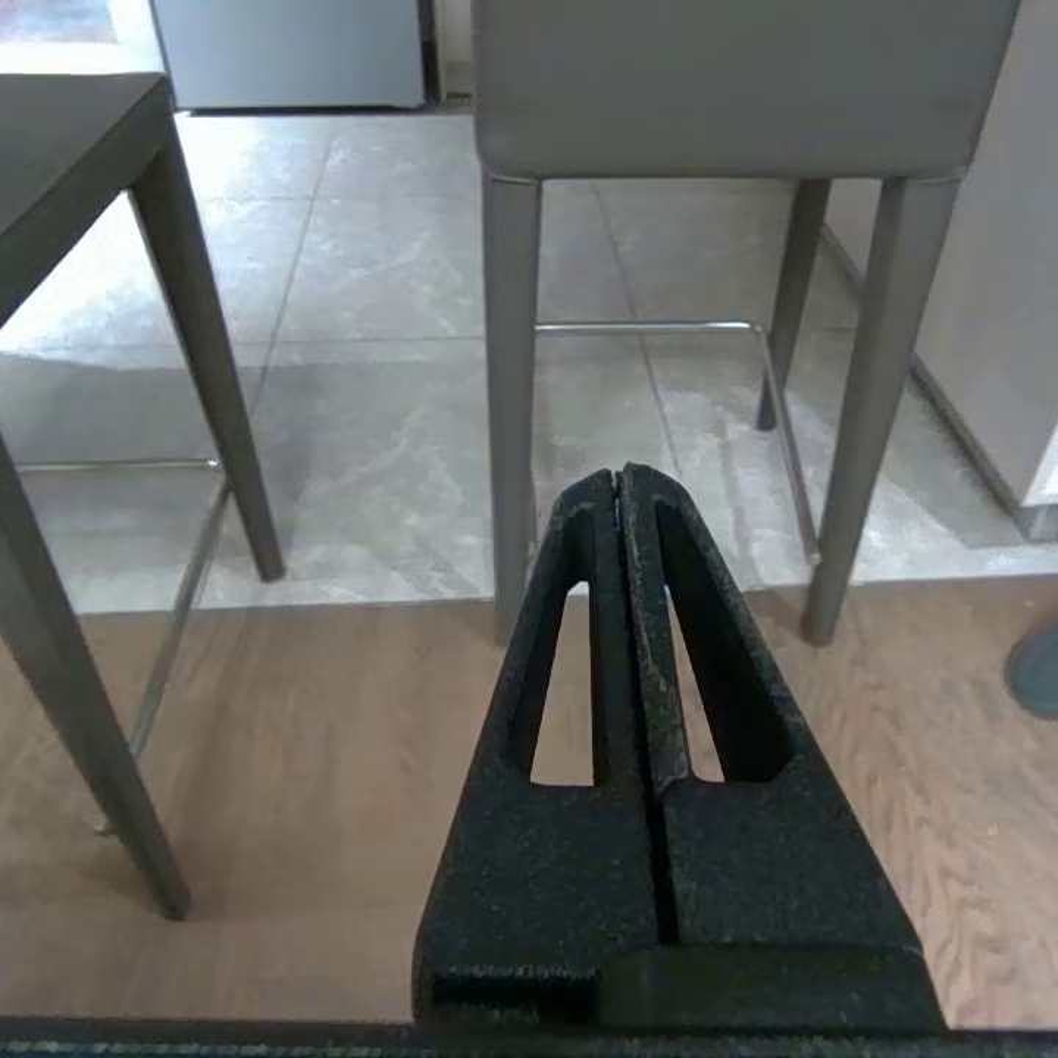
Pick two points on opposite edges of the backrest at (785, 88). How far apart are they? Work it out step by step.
Physical size: about 36.6 cm
Endpoints: (476, 88), (992, 88)
Apparent size = 992 - 476 = 516 px
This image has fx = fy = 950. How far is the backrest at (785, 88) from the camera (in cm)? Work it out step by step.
Distance from the camera = focal length * physical size / apparent size = 950 * 36.6 / 516 = 67.4 cm
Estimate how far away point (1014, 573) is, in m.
1.14
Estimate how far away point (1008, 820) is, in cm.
89.0
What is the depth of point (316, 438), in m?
1.33
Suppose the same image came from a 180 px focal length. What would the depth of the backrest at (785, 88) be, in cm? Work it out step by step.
Distance from the camera = focal length * physical size / apparent size = 180 * 36.6 / 516 = 12.8 cm
